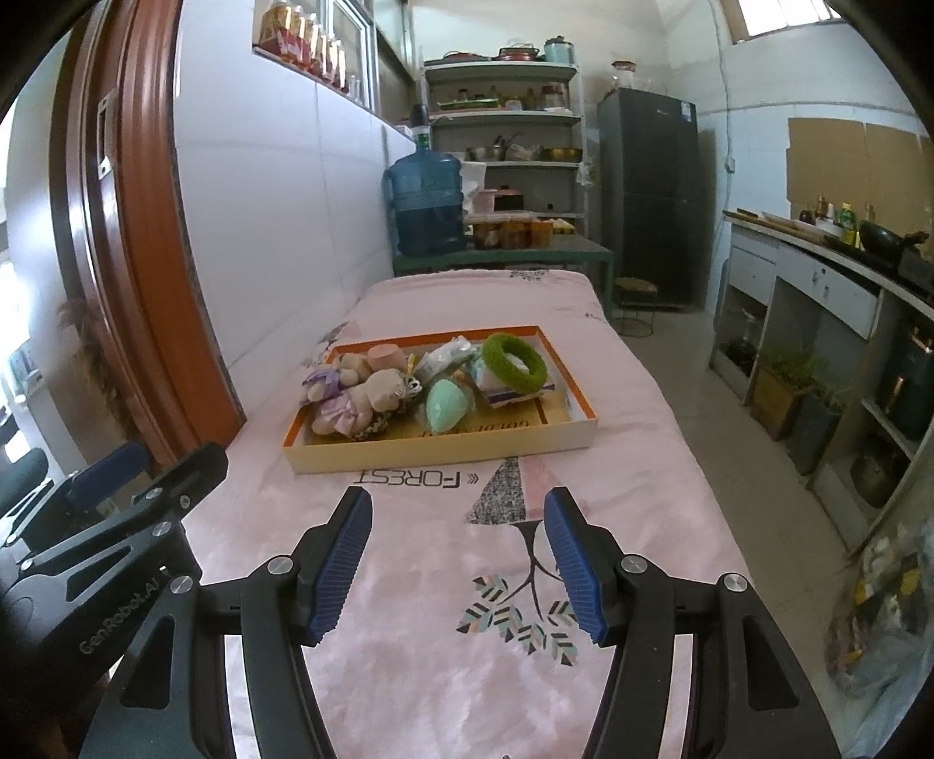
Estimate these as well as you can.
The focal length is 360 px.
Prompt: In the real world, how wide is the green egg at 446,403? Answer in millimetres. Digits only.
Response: 49

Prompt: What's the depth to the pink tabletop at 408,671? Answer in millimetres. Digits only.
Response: 172

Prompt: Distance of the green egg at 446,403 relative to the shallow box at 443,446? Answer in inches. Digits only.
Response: 2.0

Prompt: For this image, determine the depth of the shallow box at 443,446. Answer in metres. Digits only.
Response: 0.318

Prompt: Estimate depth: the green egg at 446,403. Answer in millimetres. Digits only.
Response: 350

